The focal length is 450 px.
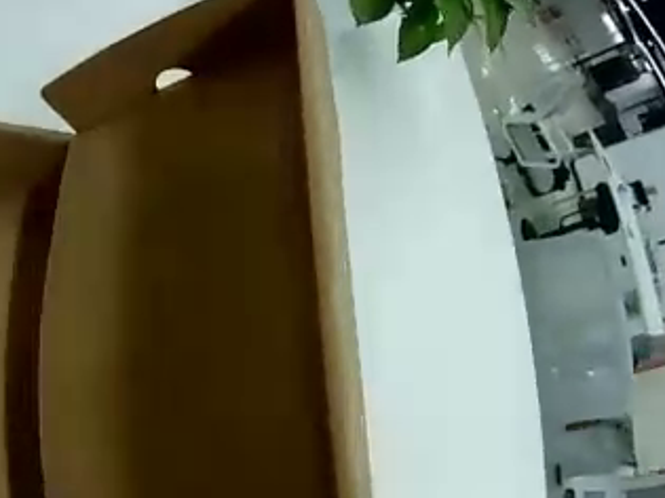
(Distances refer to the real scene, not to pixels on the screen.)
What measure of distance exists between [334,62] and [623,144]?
6.00 meters

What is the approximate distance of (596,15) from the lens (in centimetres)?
492.1

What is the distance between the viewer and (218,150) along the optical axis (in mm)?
189

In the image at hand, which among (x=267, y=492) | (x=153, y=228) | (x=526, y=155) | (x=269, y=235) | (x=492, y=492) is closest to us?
(x=267, y=492)

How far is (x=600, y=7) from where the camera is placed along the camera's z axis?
15.896ft

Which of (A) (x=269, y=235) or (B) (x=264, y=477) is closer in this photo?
(B) (x=264, y=477)

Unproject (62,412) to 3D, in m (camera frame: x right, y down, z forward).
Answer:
(-0.128, 0.071, 0.169)

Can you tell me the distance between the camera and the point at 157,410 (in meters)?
0.16

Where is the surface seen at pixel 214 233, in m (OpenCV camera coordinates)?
(-0.047, -0.007, 0.173)

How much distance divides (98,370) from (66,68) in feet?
1.02

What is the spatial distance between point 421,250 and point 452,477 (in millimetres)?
306

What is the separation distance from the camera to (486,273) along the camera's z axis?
0.72 metres

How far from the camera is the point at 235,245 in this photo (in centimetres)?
16.7

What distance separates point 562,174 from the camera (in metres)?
2.87

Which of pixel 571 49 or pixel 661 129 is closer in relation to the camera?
pixel 661 129

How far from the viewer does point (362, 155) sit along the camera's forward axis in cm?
58.1

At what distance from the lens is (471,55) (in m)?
3.53

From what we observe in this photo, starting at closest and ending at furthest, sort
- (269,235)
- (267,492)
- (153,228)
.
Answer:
(267,492) < (269,235) < (153,228)

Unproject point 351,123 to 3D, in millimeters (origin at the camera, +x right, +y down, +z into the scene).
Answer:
(25, -172, 591)

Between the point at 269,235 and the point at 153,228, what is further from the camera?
the point at 153,228

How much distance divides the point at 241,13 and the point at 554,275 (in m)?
1.05

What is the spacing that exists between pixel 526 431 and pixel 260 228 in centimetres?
68.8

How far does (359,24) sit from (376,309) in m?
0.36
